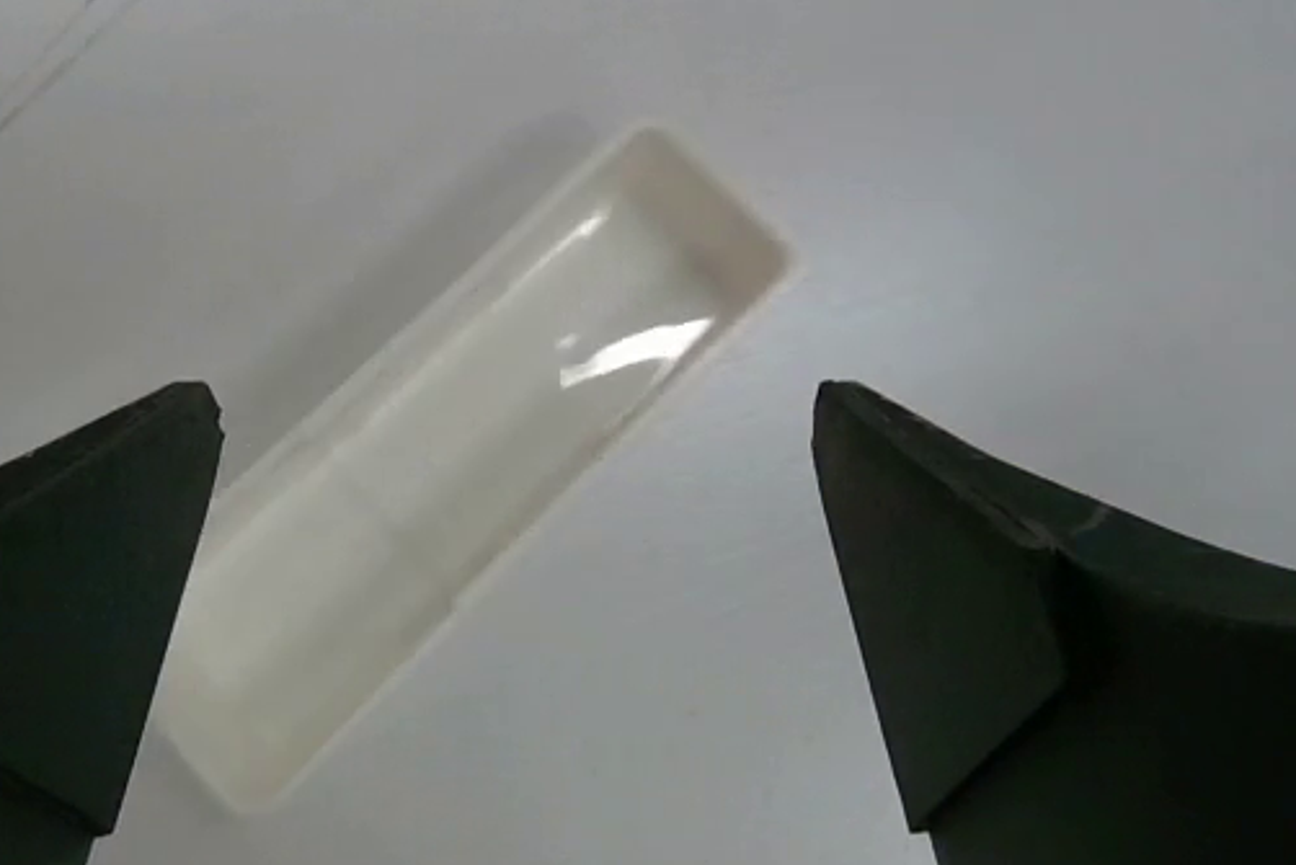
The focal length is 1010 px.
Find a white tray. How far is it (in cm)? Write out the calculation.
Location: (342, 551)
Endpoints: (167, 732), (709, 173)
Size in the image = √((709 - 167)² + (732 - 173)²) = 779 px
Actual size ≈ 35.1 cm
Distance from the camera = focal length × actual size / size in the image = 1010 × 35.1 / 779 = 45.5 cm
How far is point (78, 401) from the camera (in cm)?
45.2
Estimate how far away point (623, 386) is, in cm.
47.2
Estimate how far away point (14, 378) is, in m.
0.453
